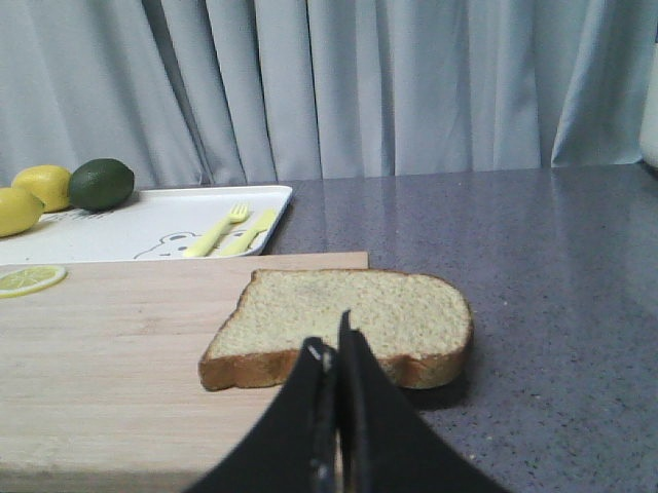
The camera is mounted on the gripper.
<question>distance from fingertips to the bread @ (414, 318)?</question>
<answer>about 0.178 m</answer>
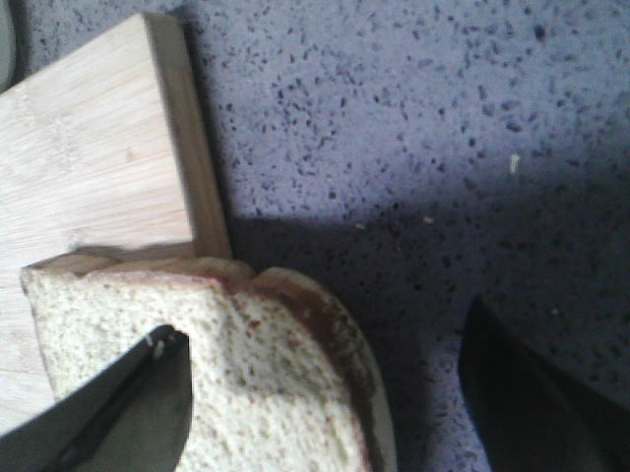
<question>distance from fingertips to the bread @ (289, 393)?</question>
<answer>about 0.022 m</answer>
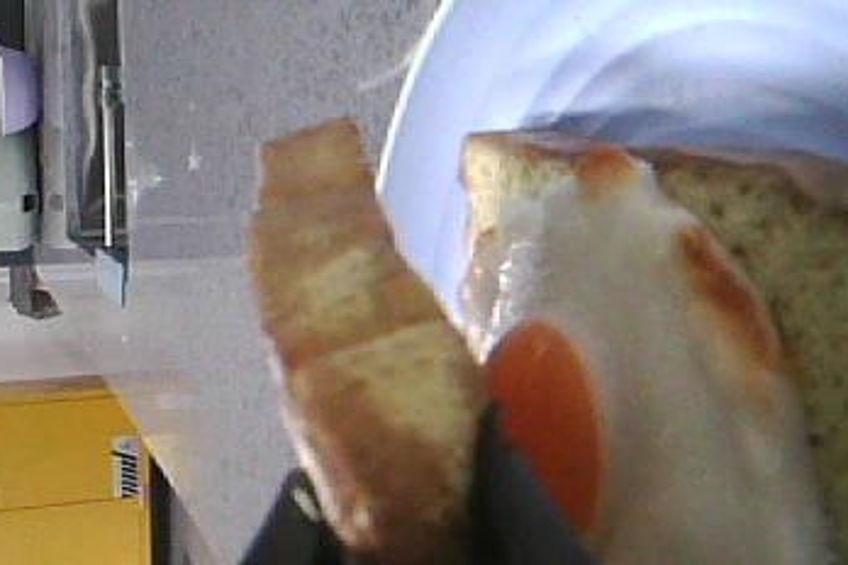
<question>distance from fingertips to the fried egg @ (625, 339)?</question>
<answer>about 0.076 m</answer>
